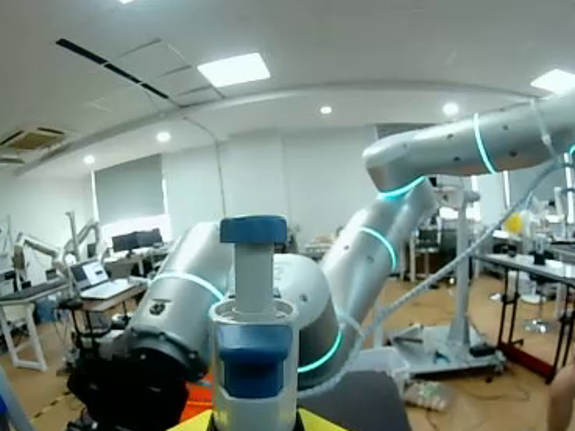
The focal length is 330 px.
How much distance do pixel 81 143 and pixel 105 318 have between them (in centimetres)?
257.3

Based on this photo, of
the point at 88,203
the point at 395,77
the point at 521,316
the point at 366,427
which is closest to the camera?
the point at 366,427

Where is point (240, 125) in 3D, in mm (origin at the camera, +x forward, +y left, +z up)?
(4883, 672, 1394)

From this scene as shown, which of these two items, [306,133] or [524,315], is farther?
[306,133]

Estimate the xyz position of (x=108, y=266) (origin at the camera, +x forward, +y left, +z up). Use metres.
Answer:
(5.045, 3.065, -0.776)

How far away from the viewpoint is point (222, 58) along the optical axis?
9.130 ft

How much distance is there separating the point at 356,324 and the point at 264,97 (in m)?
3.727

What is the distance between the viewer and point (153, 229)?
560.8 cm

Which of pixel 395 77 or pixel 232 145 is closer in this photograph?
pixel 395 77

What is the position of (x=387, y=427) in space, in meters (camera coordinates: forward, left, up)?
(0.483, -0.191, -0.364)

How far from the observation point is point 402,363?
1670 millimetres

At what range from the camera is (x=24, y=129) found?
2.884 meters

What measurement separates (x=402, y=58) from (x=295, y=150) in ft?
8.905

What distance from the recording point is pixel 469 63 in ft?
9.366

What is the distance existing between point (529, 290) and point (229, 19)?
445.4cm

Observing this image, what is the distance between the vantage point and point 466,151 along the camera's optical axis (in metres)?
0.461

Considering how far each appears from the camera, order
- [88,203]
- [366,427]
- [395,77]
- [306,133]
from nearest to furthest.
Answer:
[366,427] < [395,77] < [306,133] < [88,203]

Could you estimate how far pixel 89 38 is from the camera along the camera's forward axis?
183.2 centimetres

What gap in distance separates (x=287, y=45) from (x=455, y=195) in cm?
186.0

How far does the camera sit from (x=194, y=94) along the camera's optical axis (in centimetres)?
354.1

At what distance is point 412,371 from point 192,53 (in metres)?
2.981

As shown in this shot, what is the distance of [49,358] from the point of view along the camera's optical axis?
8.221ft

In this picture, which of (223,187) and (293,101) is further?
(223,187)
